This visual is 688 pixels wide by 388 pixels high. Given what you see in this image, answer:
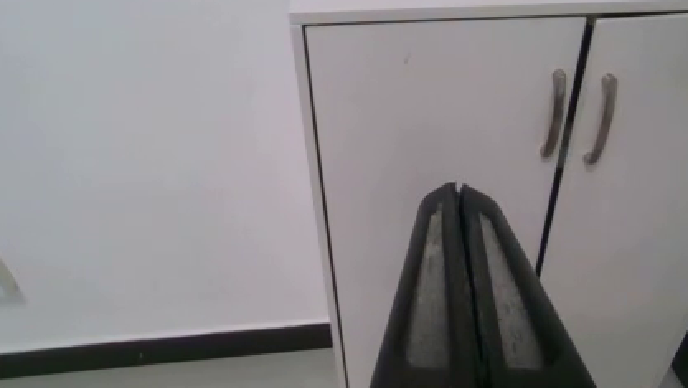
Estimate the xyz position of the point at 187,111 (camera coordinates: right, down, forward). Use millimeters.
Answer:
(-211, -112, 779)

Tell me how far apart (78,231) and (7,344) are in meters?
0.323

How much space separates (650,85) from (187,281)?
0.782 m

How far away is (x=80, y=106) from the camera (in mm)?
774

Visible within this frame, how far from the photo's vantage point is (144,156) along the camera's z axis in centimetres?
81.9

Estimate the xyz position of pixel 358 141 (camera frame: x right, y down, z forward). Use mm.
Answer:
(15, -47, 488)

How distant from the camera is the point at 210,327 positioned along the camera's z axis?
1036 millimetres

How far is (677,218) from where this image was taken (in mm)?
575

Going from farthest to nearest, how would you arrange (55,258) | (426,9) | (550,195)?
(55,258), (550,195), (426,9)

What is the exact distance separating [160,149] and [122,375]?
0.505 m

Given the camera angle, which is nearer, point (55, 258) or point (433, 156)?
point (433, 156)

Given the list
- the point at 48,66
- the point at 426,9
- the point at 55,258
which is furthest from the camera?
the point at 55,258

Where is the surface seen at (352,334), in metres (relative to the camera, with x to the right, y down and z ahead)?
(0.011, 0.170, 0.647)

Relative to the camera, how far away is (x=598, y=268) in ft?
2.016

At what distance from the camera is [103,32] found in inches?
28.26

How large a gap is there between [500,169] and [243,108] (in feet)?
1.308

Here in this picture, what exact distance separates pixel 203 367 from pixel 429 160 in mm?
750

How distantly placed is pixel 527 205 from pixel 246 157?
43.5 centimetres

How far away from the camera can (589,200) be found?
1.814ft

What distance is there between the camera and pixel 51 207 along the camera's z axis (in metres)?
0.867

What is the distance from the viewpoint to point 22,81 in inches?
29.62

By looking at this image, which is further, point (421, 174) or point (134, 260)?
point (134, 260)

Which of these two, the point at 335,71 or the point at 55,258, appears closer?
the point at 335,71
